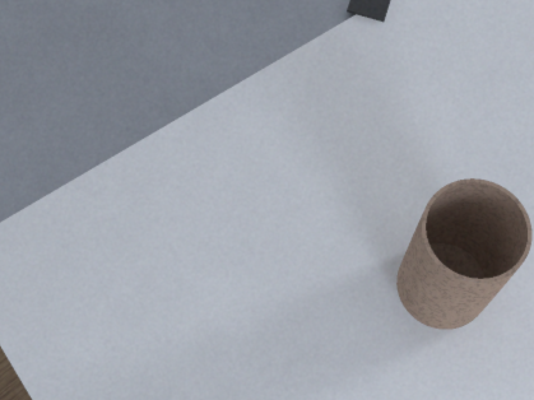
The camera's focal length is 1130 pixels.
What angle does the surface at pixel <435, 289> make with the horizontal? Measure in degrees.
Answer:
89°.
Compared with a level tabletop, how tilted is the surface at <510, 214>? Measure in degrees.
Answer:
90°.
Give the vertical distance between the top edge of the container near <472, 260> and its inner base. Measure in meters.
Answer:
0.114 metres.
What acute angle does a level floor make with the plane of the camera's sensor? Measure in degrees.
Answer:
21°.
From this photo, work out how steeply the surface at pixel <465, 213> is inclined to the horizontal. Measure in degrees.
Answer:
89°.
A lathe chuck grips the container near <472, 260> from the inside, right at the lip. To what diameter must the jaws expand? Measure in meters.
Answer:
0.062 metres.
